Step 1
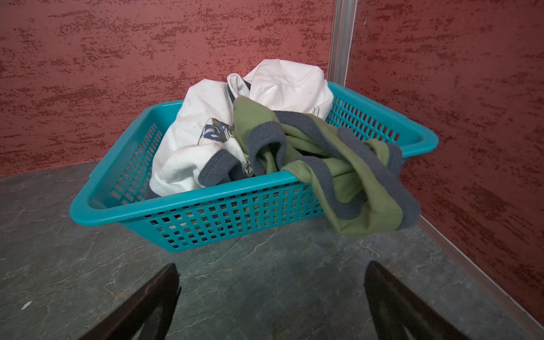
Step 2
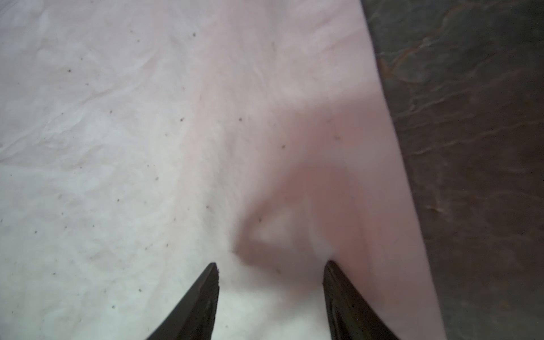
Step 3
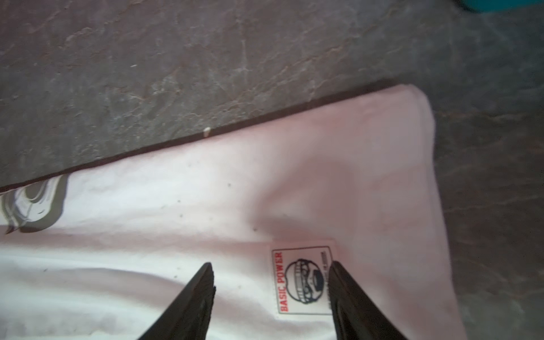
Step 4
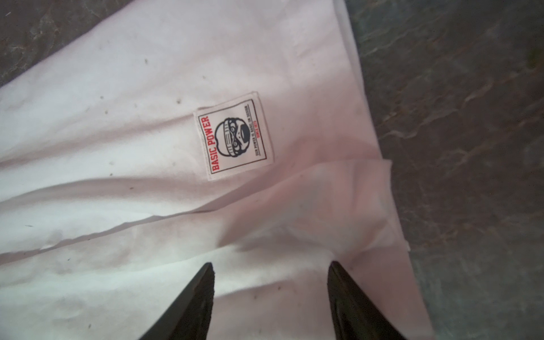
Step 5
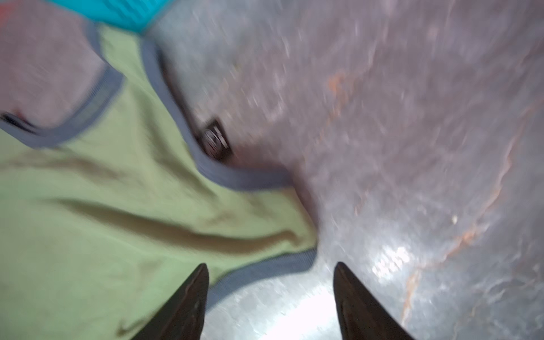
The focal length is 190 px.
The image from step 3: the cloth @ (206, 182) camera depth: 13.6 cm
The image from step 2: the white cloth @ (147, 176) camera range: 12.4 cm
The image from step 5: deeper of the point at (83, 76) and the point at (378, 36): the point at (83, 76)
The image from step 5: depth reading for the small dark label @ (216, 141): 19.7 cm
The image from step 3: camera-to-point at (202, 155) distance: 13.7 cm
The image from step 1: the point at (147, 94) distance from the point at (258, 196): 35.8 cm
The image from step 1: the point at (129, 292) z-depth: 19.9 cm
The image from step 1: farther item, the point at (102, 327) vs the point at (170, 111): the point at (170, 111)
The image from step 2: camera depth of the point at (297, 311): 10.2 cm
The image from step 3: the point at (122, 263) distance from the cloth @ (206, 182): 9.2 cm
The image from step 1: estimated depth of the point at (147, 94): 39.1 cm
